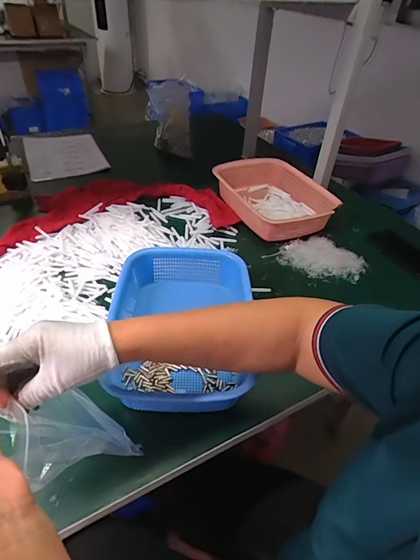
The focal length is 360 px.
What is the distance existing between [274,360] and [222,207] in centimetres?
54.5

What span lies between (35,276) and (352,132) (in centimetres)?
171.7

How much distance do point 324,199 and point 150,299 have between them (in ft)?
1.546

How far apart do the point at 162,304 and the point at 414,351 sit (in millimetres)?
453

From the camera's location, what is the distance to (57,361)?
1.071 feet

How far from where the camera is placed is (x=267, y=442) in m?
0.655

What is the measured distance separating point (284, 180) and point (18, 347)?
77.8 centimetres

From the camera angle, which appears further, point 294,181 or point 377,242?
point 294,181

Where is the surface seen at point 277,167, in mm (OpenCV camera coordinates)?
(174, -292, 933)

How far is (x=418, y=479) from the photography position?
226 millimetres

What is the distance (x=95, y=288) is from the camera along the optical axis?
0.658 m

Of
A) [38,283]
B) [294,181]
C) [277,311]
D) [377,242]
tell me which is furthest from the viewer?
[294,181]

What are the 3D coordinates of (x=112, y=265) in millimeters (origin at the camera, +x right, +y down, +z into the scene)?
(-193, -30, 714)

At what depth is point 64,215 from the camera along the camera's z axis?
83.1 cm

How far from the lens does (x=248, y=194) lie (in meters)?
0.951

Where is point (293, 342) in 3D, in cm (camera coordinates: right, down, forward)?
(8.9, 6.7, 38.5)

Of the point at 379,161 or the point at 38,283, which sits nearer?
the point at 38,283

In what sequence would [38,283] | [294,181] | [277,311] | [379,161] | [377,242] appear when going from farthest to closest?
[379,161] > [294,181] > [377,242] > [38,283] > [277,311]

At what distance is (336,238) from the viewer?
2.619 feet

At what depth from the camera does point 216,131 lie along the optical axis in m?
1.100

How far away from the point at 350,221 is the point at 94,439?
689 mm

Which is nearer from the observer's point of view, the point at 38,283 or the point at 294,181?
the point at 38,283

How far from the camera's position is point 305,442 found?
0.638 m
